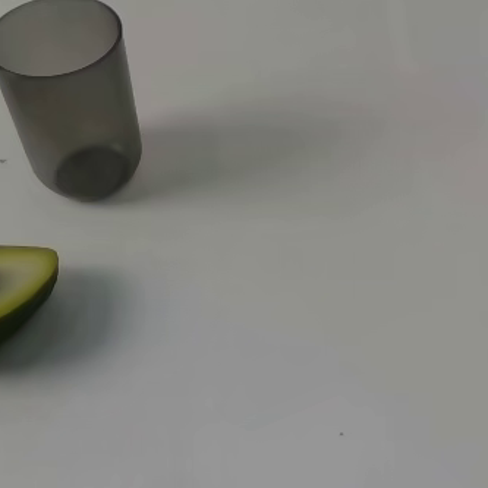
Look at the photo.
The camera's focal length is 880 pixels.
fingertip-to-grey translucent cup at 65,97 distance ... 34.4 centimetres
